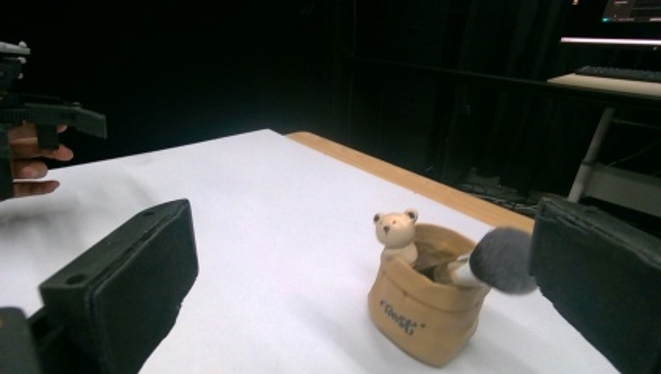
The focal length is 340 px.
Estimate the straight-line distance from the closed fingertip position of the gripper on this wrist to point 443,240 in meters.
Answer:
0.186

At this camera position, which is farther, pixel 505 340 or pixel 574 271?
pixel 505 340

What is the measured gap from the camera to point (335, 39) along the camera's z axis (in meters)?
1.485

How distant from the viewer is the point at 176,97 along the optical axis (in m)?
1.251

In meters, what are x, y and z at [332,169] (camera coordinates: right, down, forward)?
(0.005, -0.030, 0.573)

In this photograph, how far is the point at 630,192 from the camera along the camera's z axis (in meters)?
1.360

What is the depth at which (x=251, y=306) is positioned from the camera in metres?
0.295

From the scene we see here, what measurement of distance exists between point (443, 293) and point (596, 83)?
116.7 cm

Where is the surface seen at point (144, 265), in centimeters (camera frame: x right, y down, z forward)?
(-3.7, 1.6, 6.7)

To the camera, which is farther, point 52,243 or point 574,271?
point 52,243

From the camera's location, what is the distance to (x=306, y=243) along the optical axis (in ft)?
1.249

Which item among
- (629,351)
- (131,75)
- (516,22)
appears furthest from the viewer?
(516,22)

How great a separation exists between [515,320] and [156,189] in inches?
18.29

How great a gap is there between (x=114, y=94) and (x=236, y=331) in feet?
3.741

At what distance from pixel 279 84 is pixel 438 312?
1.442m

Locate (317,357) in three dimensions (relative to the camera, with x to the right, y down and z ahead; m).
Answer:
(-0.010, 0.128, 0.253)

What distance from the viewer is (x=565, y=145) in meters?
1.802

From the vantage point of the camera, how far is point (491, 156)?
6.913ft

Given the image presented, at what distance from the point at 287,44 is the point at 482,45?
41.57 inches

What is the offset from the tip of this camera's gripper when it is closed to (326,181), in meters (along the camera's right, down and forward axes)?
(-0.014, -0.015, 0.418)

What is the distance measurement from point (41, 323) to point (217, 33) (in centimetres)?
140.9

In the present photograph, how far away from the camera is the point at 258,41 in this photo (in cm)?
138.8

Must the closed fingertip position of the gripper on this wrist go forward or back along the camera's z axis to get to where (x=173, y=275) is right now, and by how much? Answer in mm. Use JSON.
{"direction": "back", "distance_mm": 35}

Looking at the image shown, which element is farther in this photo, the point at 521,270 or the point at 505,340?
the point at 505,340

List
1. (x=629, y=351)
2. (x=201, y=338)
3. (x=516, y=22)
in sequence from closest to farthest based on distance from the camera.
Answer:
(x=629, y=351), (x=201, y=338), (x=516, y=22)

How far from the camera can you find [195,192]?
18.96 inches

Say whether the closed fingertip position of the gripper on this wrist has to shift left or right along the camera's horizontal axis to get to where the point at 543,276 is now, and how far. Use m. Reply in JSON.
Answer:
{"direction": "right", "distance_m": 0.044}
